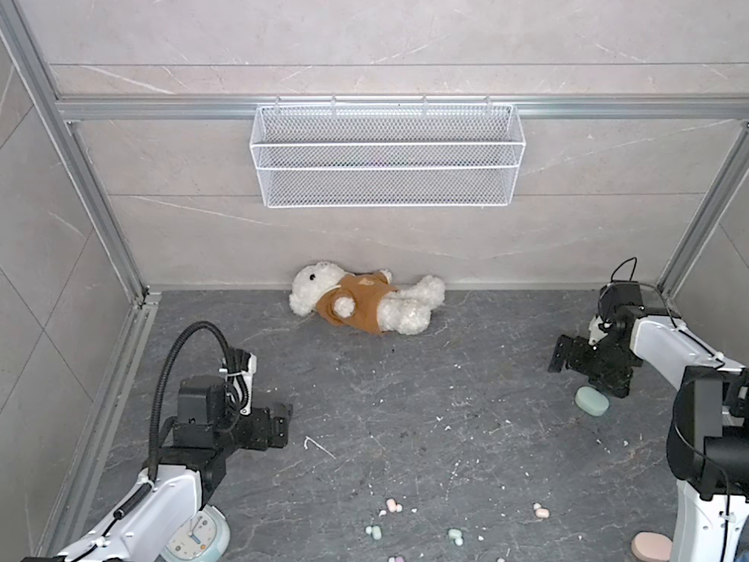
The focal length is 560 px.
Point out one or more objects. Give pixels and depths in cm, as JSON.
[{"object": "white wire mesh basket", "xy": [388, 162], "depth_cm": 95.9}, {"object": "white teddy bear brown hoodie", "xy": [369, 299], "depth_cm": 109.2}]
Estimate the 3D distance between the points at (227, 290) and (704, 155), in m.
0.985
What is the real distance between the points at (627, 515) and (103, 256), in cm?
110.4
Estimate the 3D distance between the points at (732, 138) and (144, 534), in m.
1.122
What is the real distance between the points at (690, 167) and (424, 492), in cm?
78.1
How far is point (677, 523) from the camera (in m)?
0.653
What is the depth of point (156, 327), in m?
1.175
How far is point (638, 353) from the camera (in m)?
0.778
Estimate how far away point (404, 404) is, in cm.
104.1
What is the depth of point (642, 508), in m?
0.916
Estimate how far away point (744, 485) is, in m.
0.598
